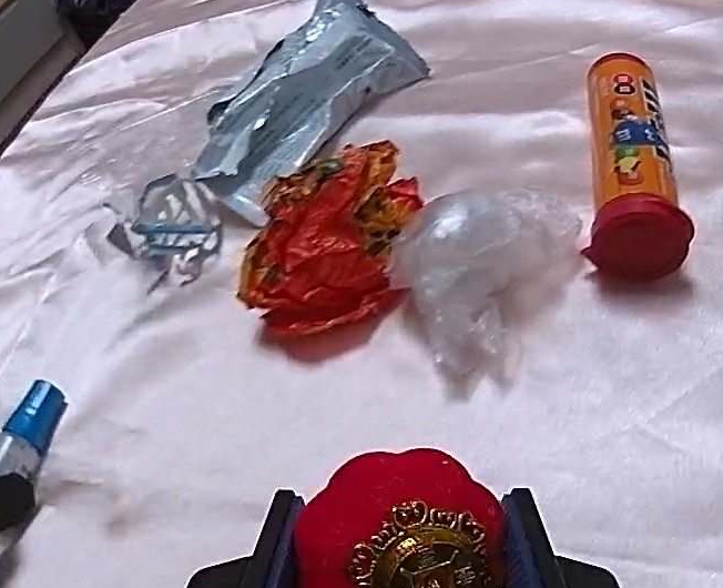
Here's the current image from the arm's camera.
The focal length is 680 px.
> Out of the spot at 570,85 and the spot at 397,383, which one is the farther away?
spot at 570,85
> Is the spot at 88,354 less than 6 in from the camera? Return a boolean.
False
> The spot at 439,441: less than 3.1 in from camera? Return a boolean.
False
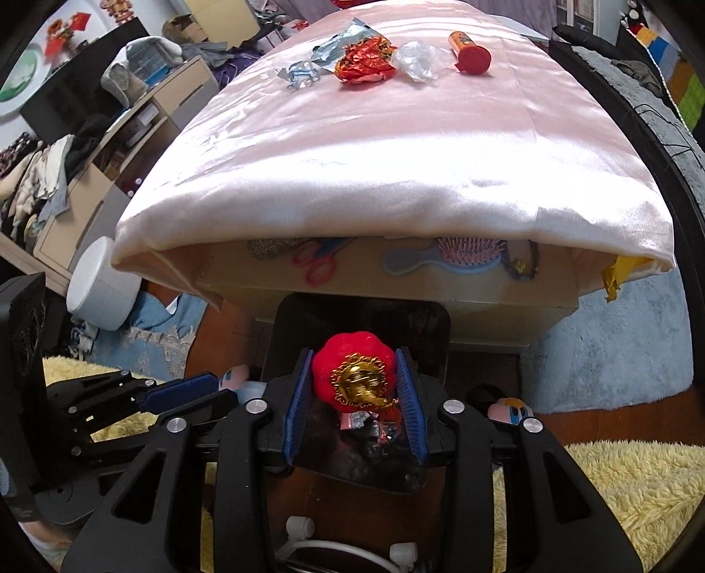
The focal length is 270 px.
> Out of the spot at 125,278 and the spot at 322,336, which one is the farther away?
spot at 125,278
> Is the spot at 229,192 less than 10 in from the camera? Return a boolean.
True
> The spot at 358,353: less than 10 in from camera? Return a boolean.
True
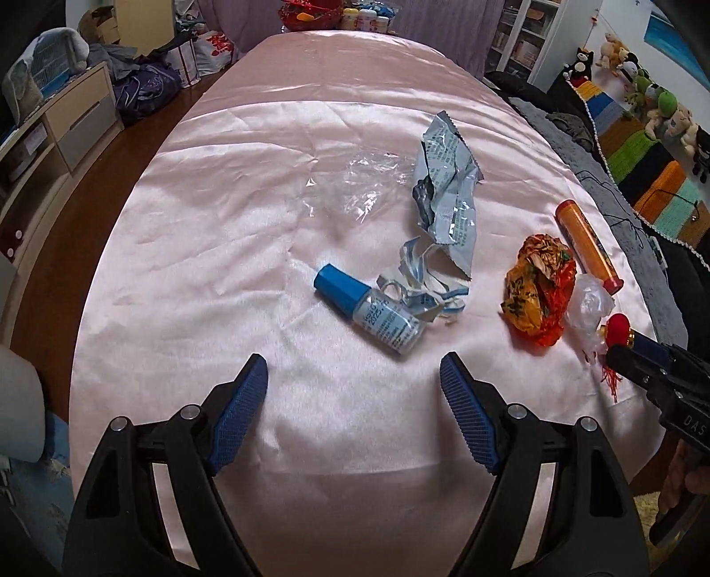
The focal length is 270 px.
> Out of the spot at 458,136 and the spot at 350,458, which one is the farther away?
spot at 458,136
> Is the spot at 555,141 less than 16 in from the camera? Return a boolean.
False
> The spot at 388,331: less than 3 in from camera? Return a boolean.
False
